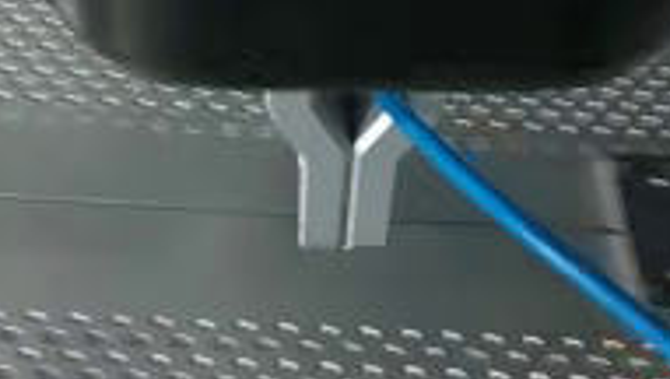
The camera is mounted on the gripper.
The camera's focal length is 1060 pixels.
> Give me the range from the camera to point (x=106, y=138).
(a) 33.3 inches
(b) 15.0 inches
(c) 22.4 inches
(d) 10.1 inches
c
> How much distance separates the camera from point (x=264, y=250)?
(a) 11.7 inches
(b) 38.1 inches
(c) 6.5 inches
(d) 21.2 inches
d
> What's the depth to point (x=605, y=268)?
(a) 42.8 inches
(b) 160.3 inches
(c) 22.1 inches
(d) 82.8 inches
c
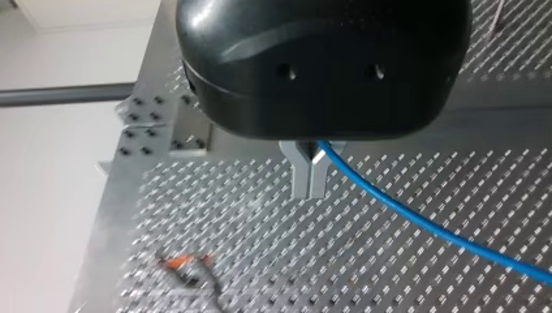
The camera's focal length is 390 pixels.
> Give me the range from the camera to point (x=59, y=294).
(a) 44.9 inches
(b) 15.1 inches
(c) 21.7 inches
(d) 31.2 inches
a
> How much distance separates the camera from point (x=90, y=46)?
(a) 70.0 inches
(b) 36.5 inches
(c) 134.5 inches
a
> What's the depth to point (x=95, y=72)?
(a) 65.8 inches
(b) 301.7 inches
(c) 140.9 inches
a
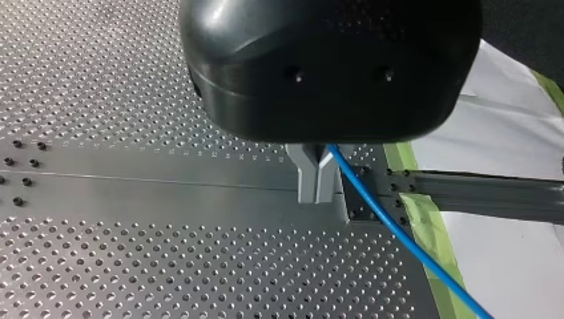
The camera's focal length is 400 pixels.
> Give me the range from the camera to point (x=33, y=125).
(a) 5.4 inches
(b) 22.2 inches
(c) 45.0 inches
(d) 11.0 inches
b
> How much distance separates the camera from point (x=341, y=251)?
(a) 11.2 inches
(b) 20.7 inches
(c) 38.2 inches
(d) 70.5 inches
b
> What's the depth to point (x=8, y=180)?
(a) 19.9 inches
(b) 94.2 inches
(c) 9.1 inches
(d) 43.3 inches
a
